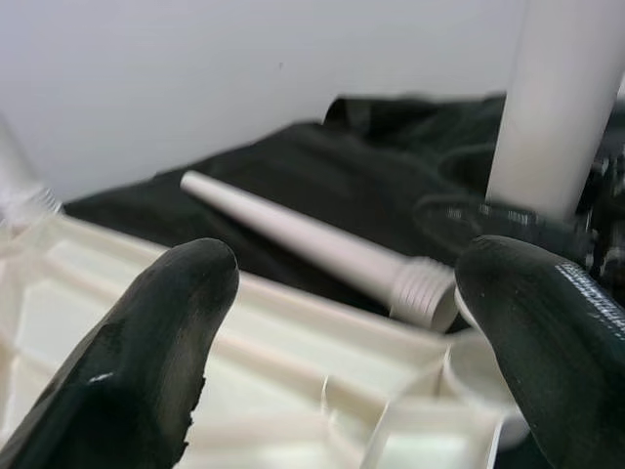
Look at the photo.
nearest to cam (the spot at (220,286)|the spot at (574,295)): the spot at (574,295)
the spot at (210,207) depth (from camera): 0.387 metres
the spot at (550,400) distance from lens: 0.067 metres
the spot at (544,435) depth from viewpoint: 0.070 metres
